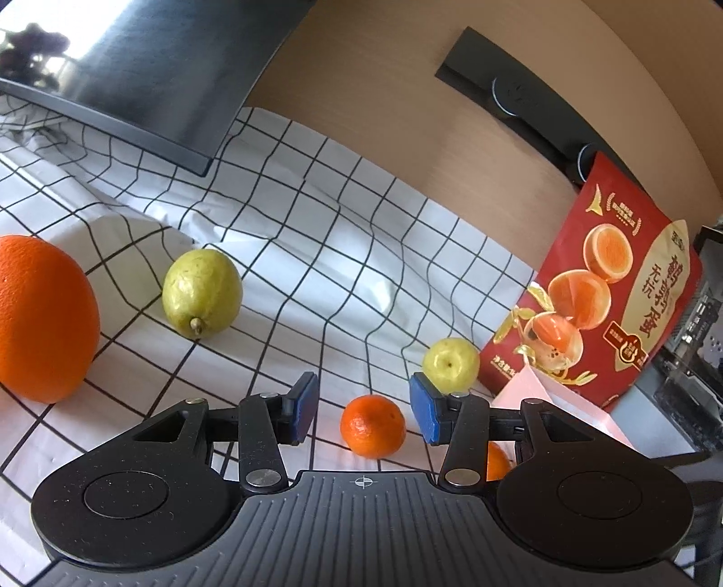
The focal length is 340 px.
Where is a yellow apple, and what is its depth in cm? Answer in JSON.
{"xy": [451, 365], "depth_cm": 31.4}
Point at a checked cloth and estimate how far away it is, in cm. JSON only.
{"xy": [344, 235], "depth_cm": 34.5}
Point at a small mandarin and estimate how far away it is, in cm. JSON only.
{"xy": [373, 426], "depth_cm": 19.2}
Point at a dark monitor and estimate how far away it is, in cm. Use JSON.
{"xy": [149, 68], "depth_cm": 19.9}
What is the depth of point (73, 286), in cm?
10.8
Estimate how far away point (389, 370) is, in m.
0.326
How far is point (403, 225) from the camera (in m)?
0.404
